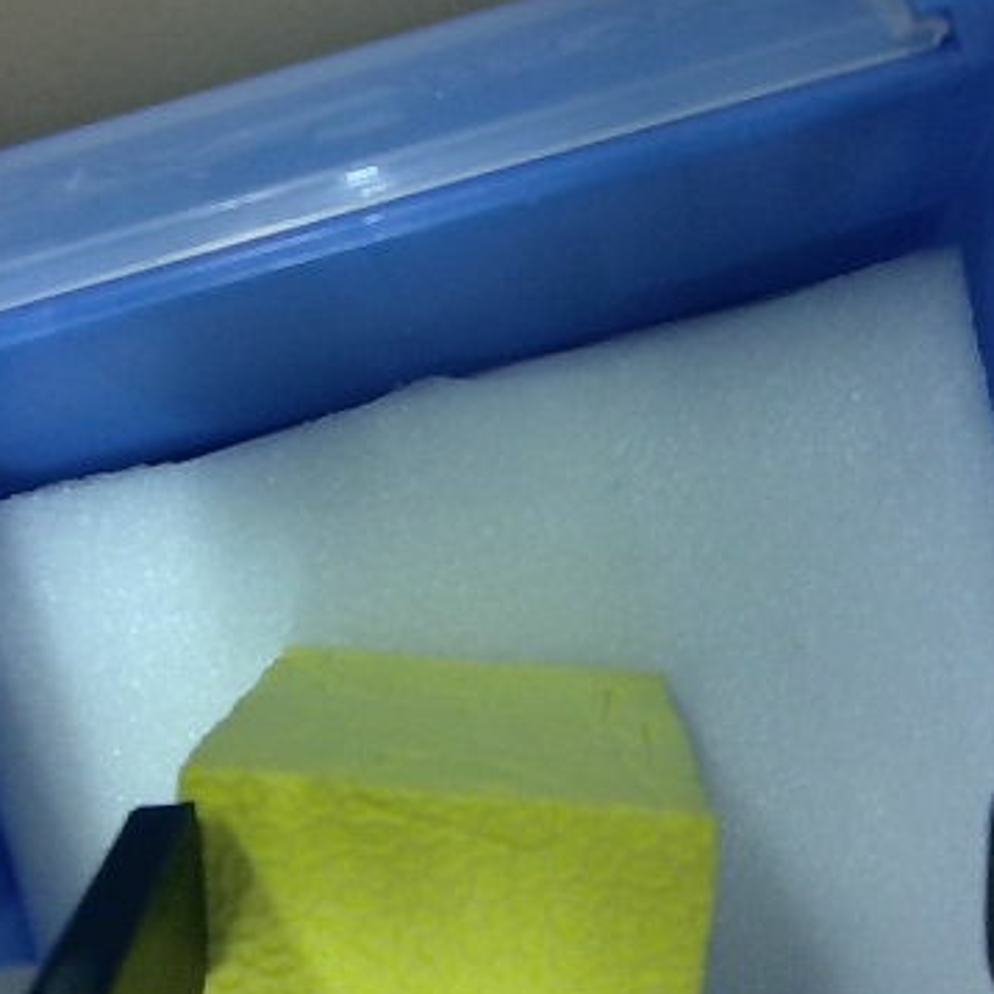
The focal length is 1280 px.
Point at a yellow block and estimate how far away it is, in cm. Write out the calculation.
Location: (456, 845)
Endpoints: (206, 841), (714, 841)
Apparent span = 714 - 206 = 508 px
True span ≈ 5.6 cm
Distance from the camera = focal length · true span / apparent span = 1280 · 5.6 / 508 = 14.1 cm
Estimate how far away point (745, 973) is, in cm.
20.1
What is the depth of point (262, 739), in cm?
15.4
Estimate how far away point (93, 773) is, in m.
0.205
